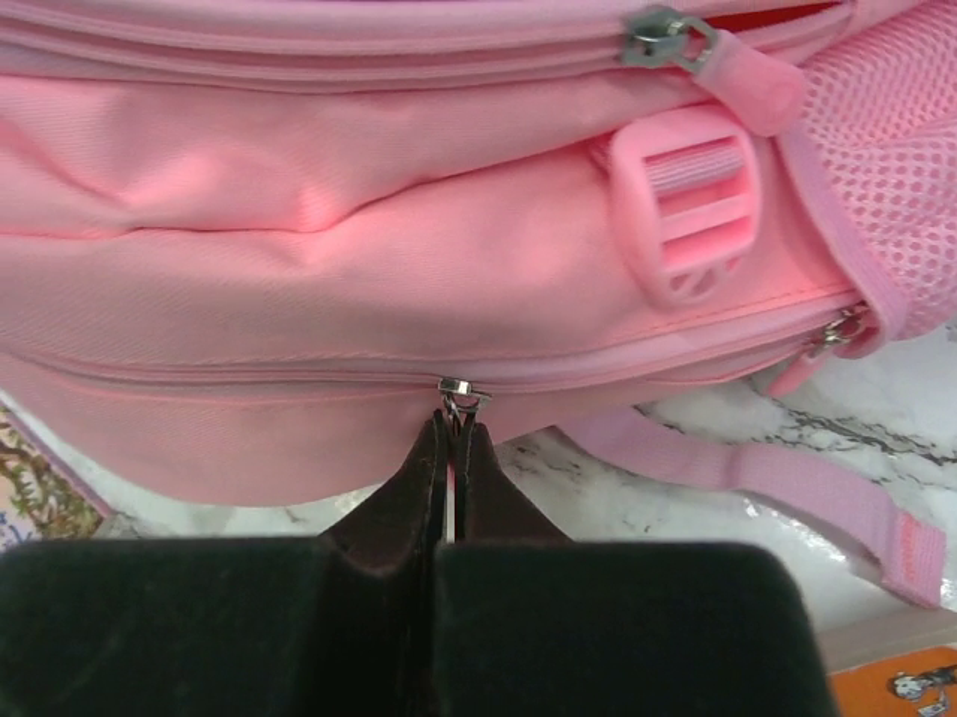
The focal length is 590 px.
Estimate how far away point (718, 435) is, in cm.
20.9
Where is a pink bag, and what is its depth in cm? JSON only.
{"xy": [284, 215], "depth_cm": 10.6}
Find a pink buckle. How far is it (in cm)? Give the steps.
Location: (682, 165)
Edge pixels: (674, 111), (701, 300)
Span in pixels = sqrt((701 - 674)^2 + (300 - 111)^2) = 191 px
Actual span: about 3.9 cm
Distance from the camera = focal length * actual span / span in pixels = 590 * 3.9 / 191 = 12.0 cm
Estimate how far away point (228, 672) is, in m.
0.030
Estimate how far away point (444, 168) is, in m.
0.111
